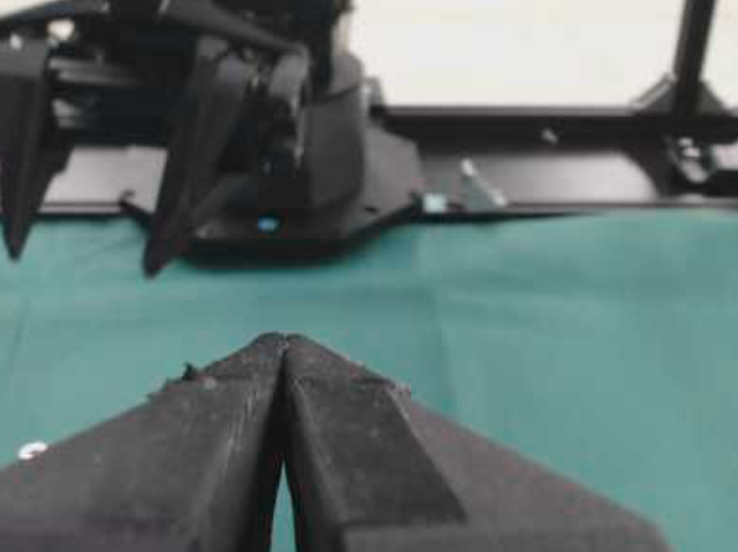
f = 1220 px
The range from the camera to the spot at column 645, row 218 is 713 millimetres.
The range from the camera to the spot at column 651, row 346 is 615 millimetres.
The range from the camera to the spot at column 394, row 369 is 580 millimetres.
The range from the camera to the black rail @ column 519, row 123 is 818 millimetres.
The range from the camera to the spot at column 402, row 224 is 695 millimetres.
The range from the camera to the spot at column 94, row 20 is 419 millimetres.
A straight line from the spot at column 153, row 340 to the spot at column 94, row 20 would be 205 millimetres long.
